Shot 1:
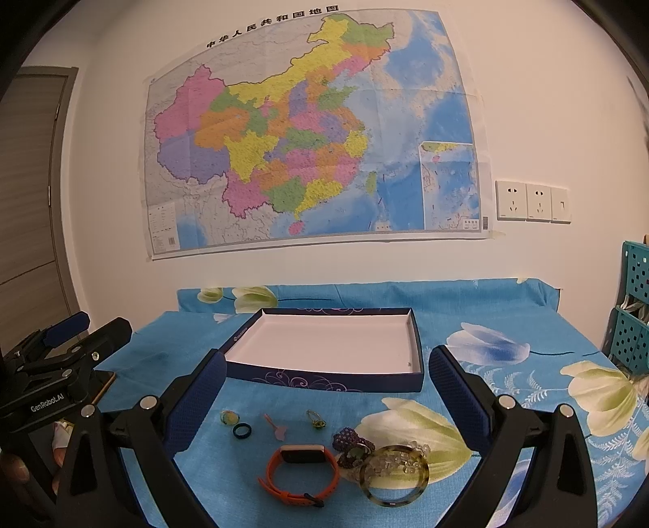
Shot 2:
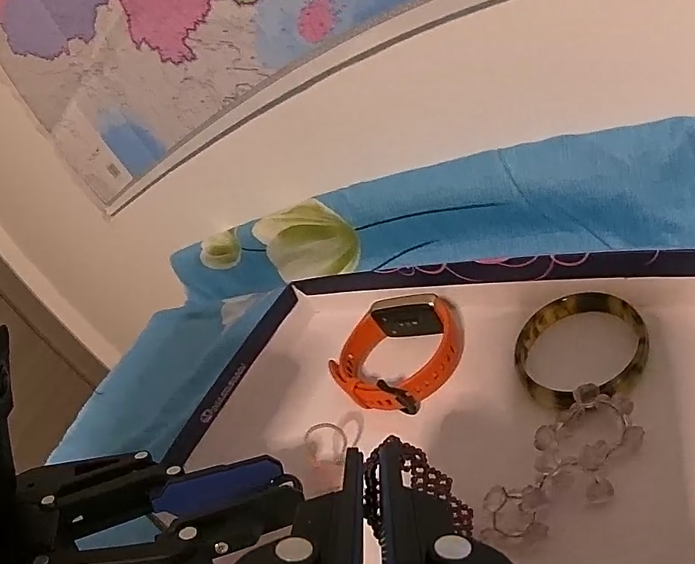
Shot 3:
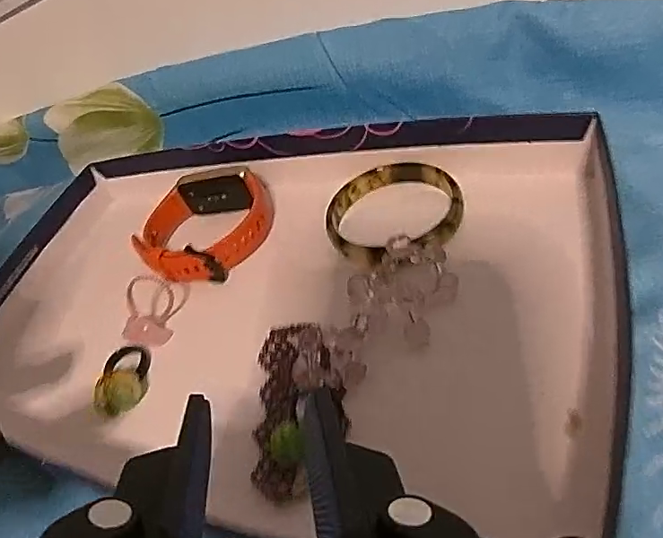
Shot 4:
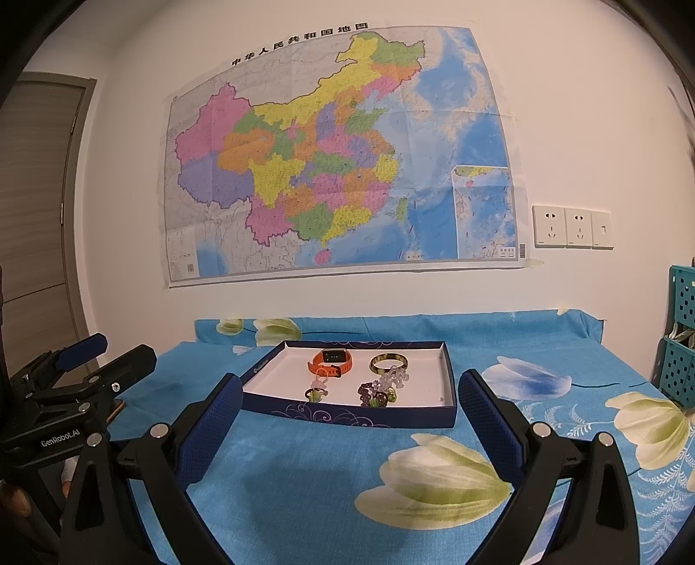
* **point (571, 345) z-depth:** 0.377 metres
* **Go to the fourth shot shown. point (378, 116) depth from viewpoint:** 0.455 metres
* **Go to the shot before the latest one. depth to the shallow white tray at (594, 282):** 0.187 metres
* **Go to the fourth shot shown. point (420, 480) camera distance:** 0.200 metres
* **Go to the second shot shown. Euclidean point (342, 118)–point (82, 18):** 0.319 metres
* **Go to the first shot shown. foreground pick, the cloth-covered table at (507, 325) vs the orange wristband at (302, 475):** The orange wristband
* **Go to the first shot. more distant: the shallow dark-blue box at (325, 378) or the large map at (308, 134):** The large map
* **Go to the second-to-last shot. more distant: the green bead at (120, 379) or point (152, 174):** Point (152, 174)
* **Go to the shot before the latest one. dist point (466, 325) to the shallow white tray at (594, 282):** 0.051 metres
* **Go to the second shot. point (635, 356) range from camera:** 0.152 metres
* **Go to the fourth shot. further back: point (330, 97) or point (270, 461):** Point (330, 97)
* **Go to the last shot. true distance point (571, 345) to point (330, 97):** 0.716 metres
